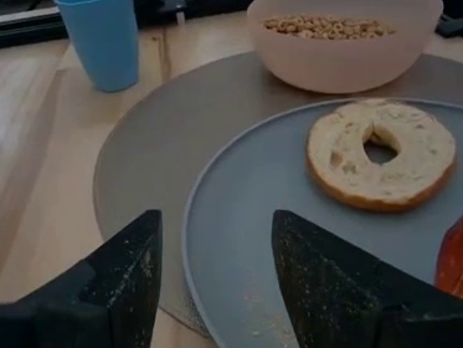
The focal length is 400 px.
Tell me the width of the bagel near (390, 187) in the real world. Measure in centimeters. 9.4cm
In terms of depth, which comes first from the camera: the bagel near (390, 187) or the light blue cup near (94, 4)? the bagel
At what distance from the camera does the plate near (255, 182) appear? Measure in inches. 11.2in
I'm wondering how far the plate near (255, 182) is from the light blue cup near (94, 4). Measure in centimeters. 23.1cm
